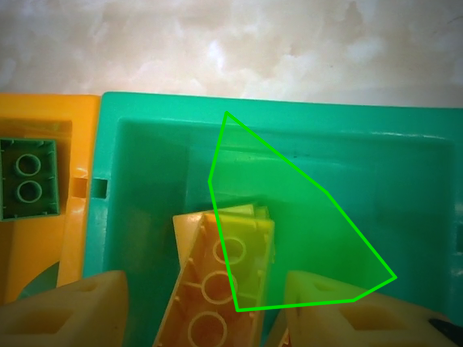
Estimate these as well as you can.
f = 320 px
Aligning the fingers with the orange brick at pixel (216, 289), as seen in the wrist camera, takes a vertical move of 0.7 inches down.
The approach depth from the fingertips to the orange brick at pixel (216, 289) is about 0.6 inches.
